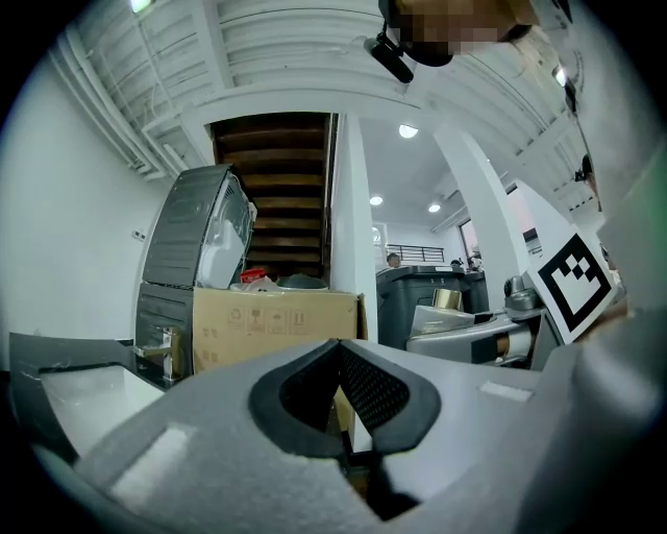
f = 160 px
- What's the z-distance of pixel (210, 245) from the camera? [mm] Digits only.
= 739
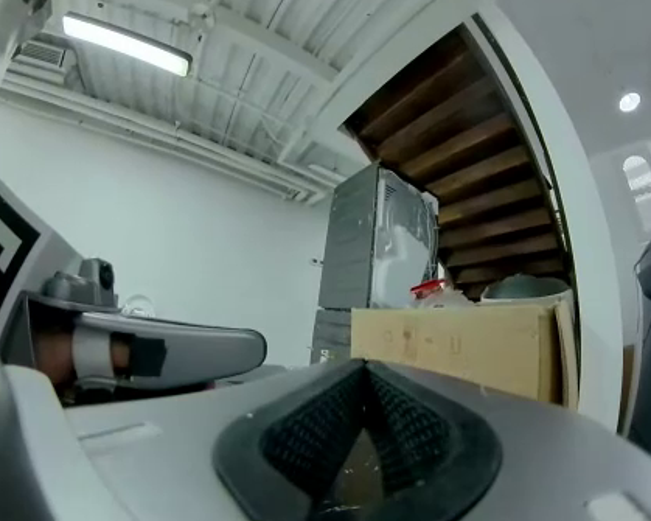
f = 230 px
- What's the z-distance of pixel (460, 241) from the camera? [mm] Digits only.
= 1976
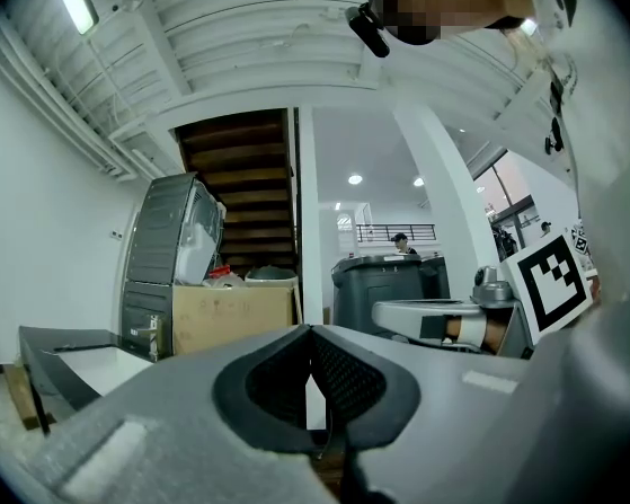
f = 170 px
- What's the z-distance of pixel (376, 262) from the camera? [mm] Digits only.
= 904
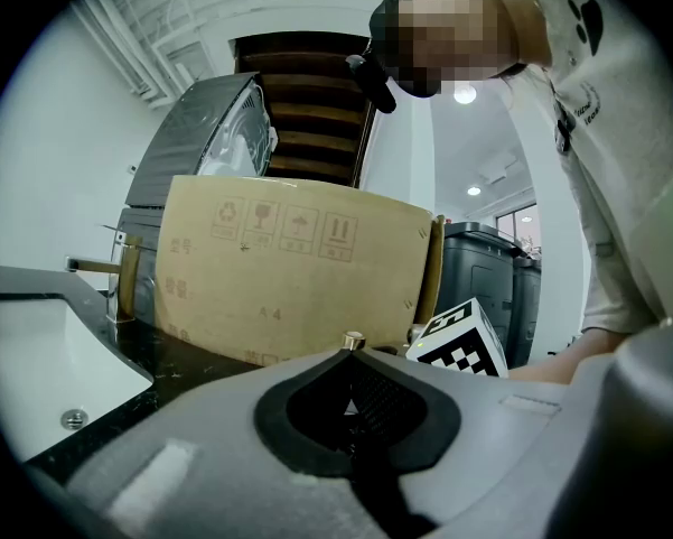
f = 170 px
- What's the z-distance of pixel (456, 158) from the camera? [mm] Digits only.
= 3855
